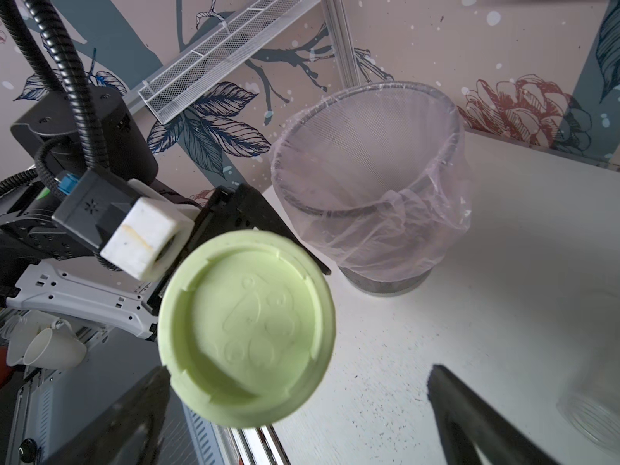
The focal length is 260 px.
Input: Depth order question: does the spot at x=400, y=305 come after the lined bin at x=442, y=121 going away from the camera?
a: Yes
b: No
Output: a
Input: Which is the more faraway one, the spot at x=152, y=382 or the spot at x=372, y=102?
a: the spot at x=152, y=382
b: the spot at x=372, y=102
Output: b
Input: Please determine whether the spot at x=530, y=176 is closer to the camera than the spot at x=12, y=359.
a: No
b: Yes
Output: b
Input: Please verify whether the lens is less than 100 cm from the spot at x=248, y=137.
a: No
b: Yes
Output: b
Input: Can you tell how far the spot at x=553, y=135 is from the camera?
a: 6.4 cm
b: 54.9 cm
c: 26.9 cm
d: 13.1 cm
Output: b
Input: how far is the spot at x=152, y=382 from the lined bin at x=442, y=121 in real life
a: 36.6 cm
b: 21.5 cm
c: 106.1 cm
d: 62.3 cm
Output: a
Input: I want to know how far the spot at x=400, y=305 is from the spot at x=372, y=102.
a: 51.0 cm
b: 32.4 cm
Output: b
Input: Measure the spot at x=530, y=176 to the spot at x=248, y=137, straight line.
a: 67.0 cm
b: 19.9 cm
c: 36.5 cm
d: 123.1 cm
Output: a
